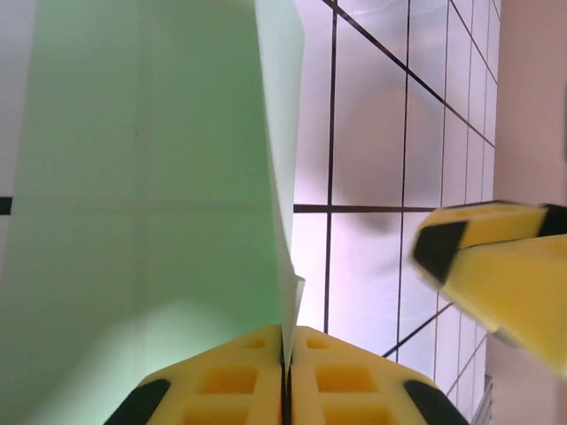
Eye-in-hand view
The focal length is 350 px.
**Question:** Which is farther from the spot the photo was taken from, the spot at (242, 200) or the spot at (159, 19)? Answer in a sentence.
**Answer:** Comparing the spot at (242, 200) with the spot at (159, 19), the object at greater depth is the spot at (242, 200).

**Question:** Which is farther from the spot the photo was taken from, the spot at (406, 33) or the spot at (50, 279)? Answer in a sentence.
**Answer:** Comparing the spot at (406, 33) with the spot at (50, 279), the object at greater depth is the spot at (406, 33).

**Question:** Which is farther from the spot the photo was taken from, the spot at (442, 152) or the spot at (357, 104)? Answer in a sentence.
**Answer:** Comparing the spot at (442, 152) with the spot at (357, 104), the object at greater depth is the spot at (442, 152).

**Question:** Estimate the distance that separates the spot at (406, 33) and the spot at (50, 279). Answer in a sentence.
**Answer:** Measured in 3D, the distance from the spot at (406, 33) to the spot at (50, 279) is 263 mm.

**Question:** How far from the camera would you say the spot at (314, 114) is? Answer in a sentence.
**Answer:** The spot at (314, 114) sits 163 mm from the camera.

